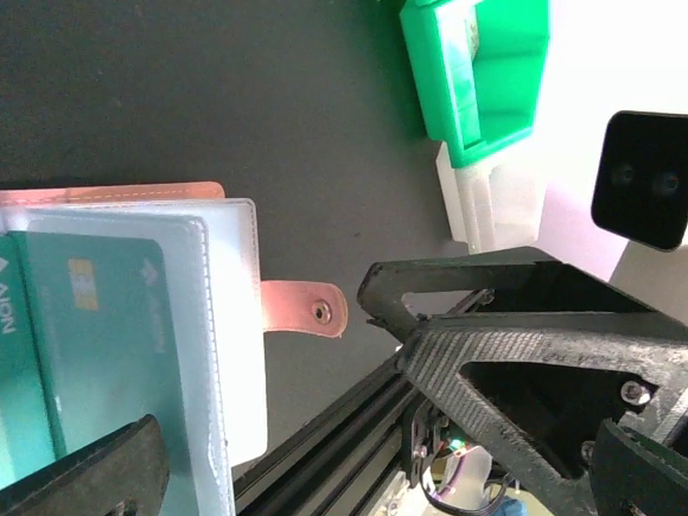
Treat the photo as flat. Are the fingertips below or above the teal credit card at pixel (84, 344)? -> Below
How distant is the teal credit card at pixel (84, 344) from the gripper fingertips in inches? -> Roughly 2.6 inches
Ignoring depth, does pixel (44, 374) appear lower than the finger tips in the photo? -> No
